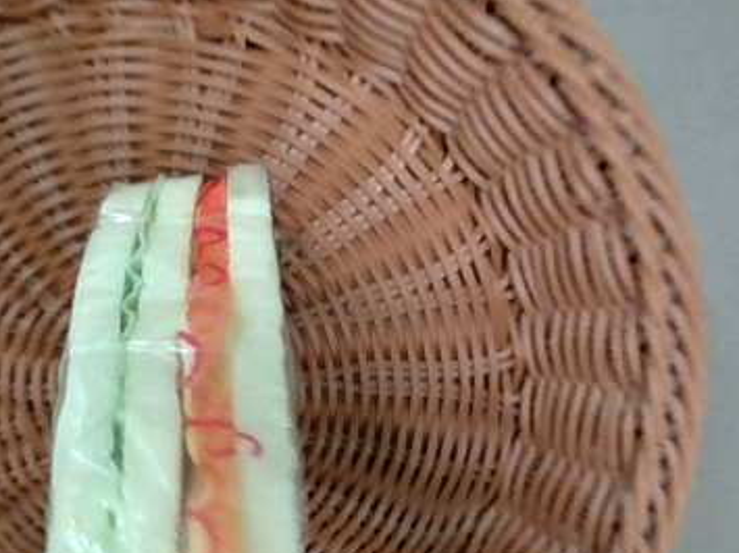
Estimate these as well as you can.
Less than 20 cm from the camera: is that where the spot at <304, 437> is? No
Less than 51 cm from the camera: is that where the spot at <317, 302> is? Yes
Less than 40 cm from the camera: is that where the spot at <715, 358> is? Yes
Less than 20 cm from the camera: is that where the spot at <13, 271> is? No
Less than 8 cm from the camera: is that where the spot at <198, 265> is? No
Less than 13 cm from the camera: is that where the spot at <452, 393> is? No
